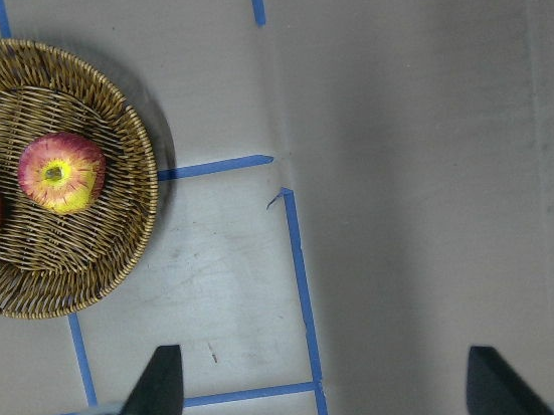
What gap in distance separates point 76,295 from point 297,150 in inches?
9.79

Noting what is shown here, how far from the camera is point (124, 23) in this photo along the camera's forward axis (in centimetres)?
42.8

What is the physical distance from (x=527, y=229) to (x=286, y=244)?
9.19 inches

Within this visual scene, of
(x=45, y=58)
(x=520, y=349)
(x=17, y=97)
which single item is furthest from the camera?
(x=520, y=349)

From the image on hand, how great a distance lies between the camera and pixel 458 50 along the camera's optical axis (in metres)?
0.421

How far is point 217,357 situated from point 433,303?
225 mm

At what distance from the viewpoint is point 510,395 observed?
113 millimetres

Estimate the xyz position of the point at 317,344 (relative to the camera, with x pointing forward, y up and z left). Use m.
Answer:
(0.478, -0.139, -0.041)

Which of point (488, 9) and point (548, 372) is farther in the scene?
point (548, 372)

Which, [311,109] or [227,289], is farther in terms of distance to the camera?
[227,289]

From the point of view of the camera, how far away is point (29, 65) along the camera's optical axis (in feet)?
1.375

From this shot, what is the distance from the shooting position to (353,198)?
450 mm

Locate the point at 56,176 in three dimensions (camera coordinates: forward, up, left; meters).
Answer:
(0.391, 0.026, 0.183)

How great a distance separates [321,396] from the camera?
48.7cm

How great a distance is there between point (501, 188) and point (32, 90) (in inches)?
17.64

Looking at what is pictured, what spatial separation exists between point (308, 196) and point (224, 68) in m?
0.142

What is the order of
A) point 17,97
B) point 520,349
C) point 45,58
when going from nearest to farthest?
point 45,58 < point 17,97 < point 520,349

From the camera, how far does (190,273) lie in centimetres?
46.9

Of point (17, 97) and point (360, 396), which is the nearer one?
point (17, 97)

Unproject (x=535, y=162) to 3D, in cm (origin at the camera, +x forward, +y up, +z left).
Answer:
(43.7, 4.3, -24.3)

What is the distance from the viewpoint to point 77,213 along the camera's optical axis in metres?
0.456

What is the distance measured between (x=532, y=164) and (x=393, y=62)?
163 mm

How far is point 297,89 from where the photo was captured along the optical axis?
43.4cm
